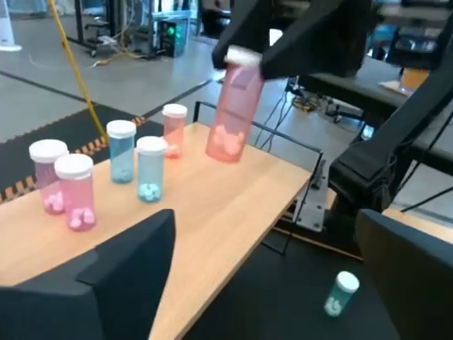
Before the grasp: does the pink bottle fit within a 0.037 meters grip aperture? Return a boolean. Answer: true
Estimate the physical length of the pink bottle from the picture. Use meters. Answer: 0.068 meters
